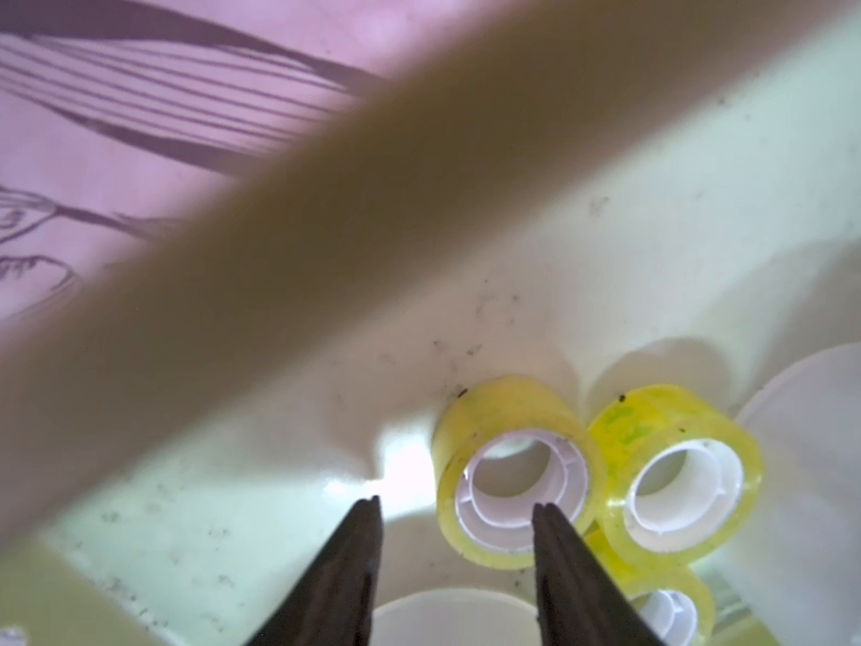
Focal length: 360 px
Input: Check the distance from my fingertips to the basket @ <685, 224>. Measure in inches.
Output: About 3.7 in
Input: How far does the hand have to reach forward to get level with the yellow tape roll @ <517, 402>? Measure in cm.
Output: About 1.1 cm
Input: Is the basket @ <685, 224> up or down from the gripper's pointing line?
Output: Up
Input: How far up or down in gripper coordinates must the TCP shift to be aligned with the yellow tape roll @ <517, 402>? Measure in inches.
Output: Up 1.1 in
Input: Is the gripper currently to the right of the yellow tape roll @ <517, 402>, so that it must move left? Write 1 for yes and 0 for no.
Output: 0
